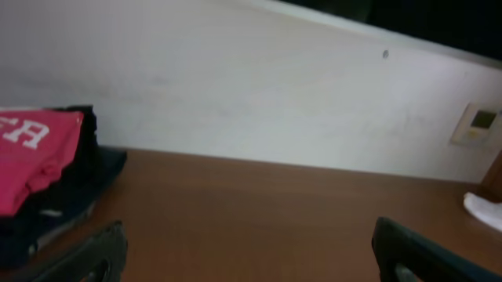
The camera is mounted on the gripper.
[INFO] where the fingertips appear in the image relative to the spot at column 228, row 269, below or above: above
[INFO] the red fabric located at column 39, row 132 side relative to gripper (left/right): left
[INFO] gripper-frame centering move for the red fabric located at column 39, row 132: 0.307 metres to the left; 0.076 metres down
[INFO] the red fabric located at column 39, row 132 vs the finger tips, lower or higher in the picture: higher
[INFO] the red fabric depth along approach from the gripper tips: 0.262 metres
